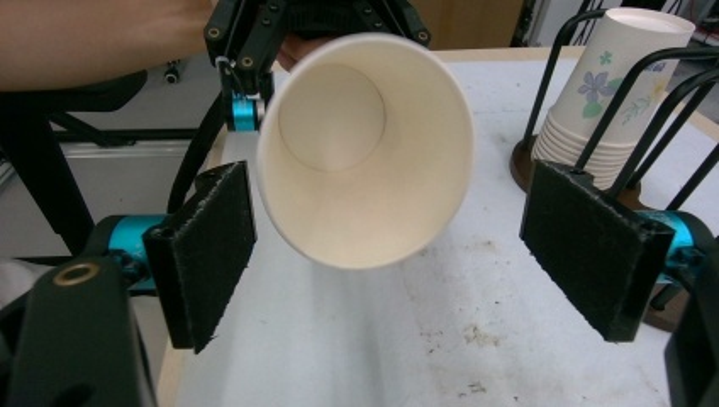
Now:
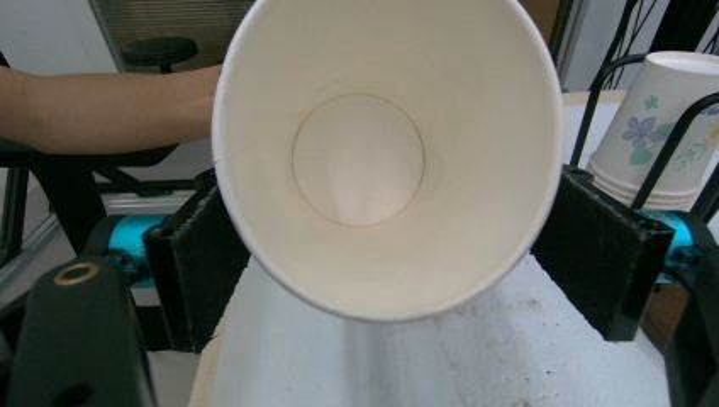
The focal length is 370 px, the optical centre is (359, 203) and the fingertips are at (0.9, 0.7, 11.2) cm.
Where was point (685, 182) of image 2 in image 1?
[628, 135]
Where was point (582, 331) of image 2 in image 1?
[529, 268]
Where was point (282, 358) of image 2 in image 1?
[256, 294]
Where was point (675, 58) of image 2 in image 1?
[631, 15]
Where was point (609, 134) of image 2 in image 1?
[567, 88]
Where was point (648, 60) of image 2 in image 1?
[607, 15]
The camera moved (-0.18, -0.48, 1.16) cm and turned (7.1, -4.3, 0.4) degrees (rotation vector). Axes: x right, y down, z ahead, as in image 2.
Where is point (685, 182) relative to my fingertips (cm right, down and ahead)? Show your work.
In image 1: (628, 135)
Lens distortion: small, but the point shifts too little to triangulate reliably
Depth by eye ≈ 24.6 cm
Right of the camera ≈ 22.0 cm
Down from the camera ≈ -1.4 cm
Offset = (right, down, depth) − fingertips = (22.0, -1.4, 24.6) − (0.9, 0.7, 11.2) = (21.1, -2.1, 13.4) cm
Between the fingers? no
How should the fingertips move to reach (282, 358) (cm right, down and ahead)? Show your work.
In image 1: (256, 294)
Lens distortion: small
Without the rotation = (256, 294) rotated by (-7.1, 4.3, -0.4) degrees = (283, 343)
Shift in y = 343 − 358 = -15 px
Pixels from centre = 343 − 203 = 140 px
Depth = (focal length × move down − pixels from centre × move ahead) ÷ shift = (370 × (-0.48) − 140 × 1.16) ÷ (-15) = (-177.6 − 162.4) ÷ (-15) = -340 ÷ (-15) = 22.7 cm
Right of the camera = (x − centre x) × depth ÷ focal length = (282 − 359) × 22.7 ÷ 370 = -4.7 cm
Down from the camera = (y − centre y) × depth ÷ focal length = (358 − 203) × 22.7 ÷ 370 = 9.5 cm
Offset = (right, down, depth) − fingertips = (-4.7, 9.5, 22.7) − (0.9, 0.7, 11.2) = (-5.6, 8.8, 11.5) cm
Between the fingers? no
